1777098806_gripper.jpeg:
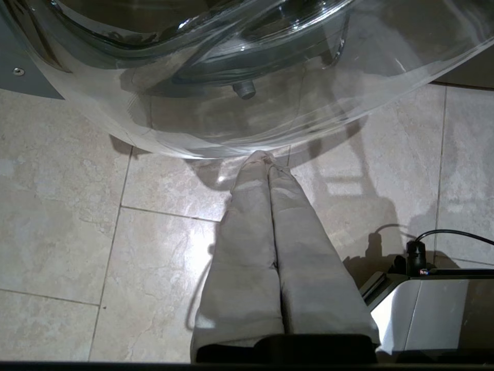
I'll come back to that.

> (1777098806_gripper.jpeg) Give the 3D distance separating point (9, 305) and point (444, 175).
Roughly 97.4 cm
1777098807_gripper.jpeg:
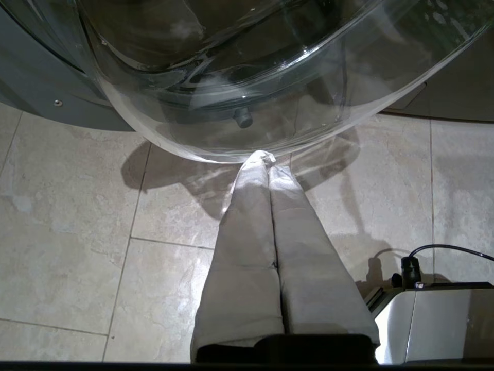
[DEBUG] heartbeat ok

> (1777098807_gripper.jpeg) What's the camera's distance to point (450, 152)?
Roughly 82.8 cm
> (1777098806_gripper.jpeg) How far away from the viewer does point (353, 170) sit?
Roughly 74.3 cm
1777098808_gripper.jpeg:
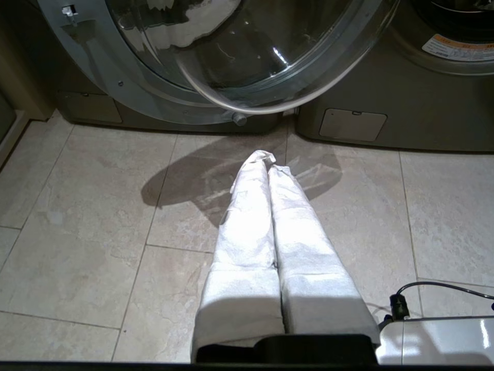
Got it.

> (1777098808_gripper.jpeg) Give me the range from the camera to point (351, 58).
Roughly 48.6 cm
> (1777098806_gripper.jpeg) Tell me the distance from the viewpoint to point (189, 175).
Roughly 72.5 cm
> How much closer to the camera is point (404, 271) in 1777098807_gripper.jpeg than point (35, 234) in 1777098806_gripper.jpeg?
15.6 cm
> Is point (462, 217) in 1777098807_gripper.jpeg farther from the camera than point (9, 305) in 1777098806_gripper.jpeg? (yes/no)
Yes
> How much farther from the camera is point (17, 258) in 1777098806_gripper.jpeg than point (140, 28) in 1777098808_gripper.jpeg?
25.5 cm
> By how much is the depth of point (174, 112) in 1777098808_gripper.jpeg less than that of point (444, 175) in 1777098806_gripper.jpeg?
18.6 cm
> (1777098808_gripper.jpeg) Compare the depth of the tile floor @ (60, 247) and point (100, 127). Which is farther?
Point (100, 127)
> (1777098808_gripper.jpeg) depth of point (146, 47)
Roughly 44.7 cm
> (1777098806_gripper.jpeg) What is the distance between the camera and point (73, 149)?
Roughly 71.9 cm
